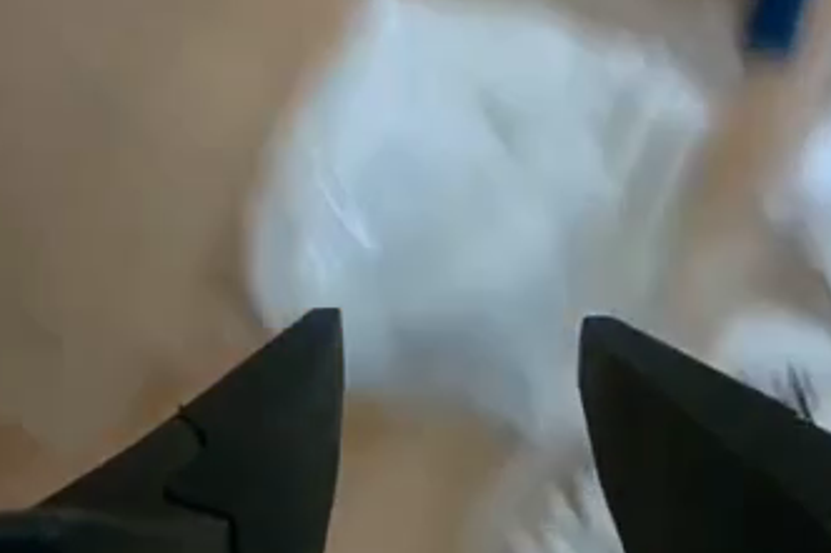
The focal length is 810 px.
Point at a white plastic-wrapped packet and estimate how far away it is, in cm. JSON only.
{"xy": [479, 161], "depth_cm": 15.3}
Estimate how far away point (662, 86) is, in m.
0.17
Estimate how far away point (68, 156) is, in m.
0.14
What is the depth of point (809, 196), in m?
0.17
